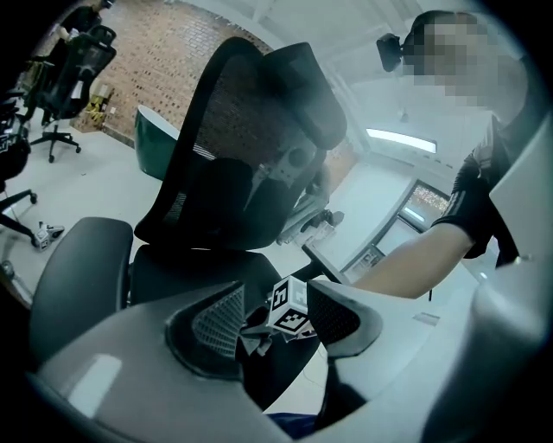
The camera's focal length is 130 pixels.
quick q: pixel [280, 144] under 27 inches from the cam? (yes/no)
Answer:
Yes
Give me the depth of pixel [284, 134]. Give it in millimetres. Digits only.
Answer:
340
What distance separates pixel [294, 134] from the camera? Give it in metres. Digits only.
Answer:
0.356
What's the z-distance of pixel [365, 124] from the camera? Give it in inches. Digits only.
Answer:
72.8
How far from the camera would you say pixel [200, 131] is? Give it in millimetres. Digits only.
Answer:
221
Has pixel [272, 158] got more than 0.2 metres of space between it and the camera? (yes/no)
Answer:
Yes
